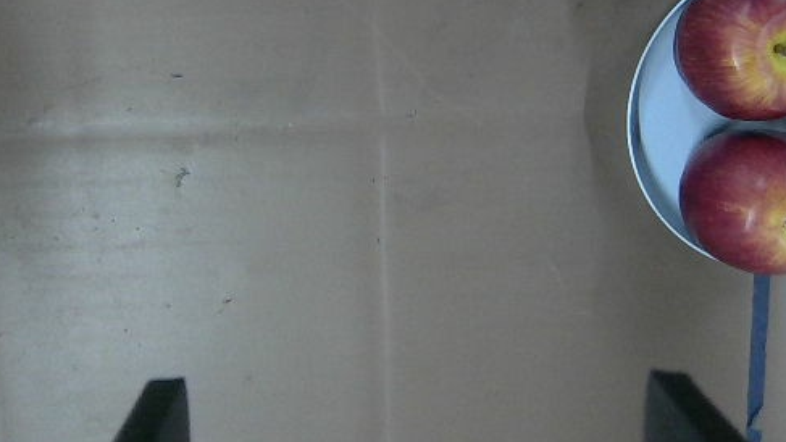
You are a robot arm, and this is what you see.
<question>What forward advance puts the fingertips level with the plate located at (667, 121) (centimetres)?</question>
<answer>28.3</answer>
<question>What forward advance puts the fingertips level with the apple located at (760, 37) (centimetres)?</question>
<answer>22.0</answer>
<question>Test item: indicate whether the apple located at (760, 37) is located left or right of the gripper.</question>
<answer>right</answer>
